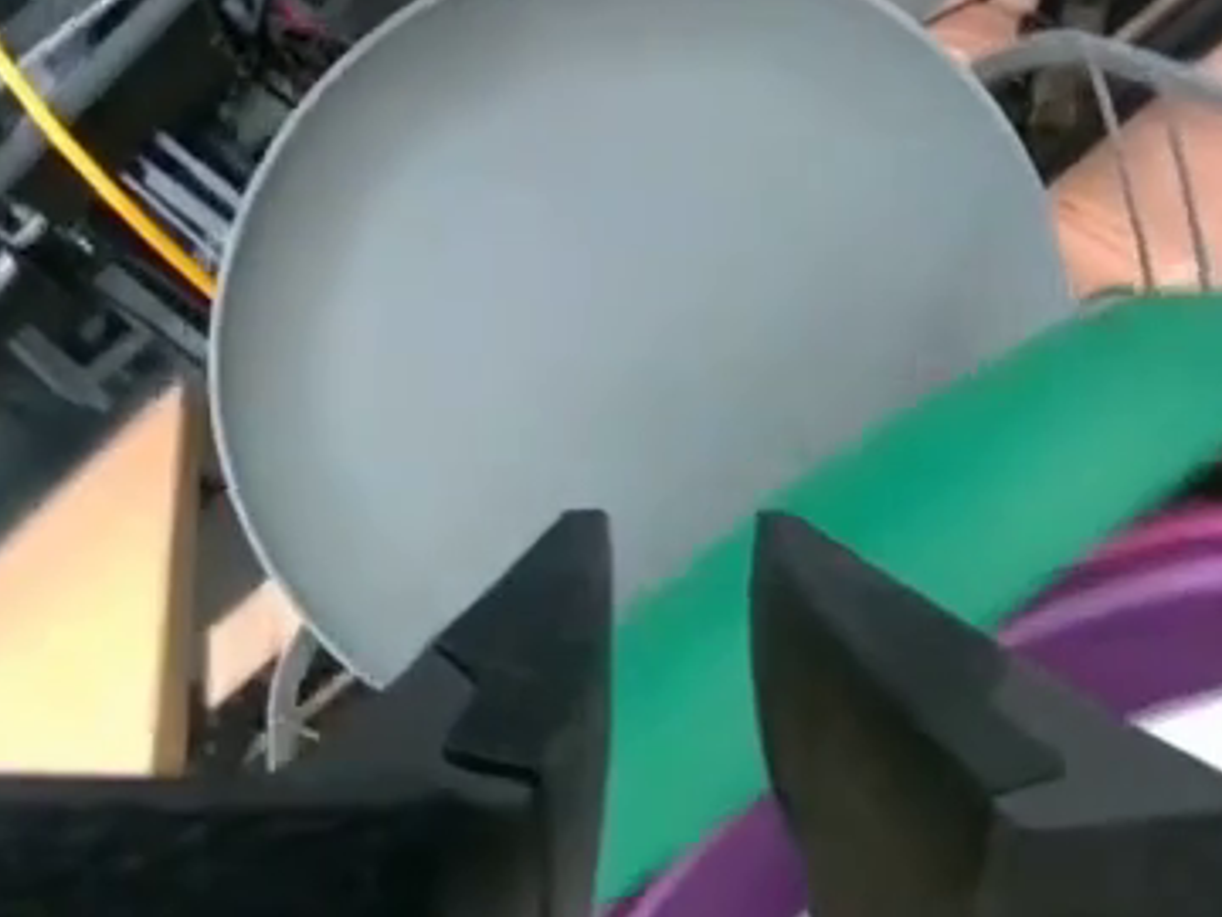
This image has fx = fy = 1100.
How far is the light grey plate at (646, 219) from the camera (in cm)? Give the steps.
Physical size ≈ 25.0 cm
Edges: (231, 497), (926, 34)
Apparent size = sqrt((926 - 231)^2 + (497 - 34)^2) = 835 px
Depth = focal length * physical size / apparent size = 1100 * 25.0 / 835 = 32.9 cm
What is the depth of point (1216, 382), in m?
0.162
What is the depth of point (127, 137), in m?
0.726
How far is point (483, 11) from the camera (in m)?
0.304
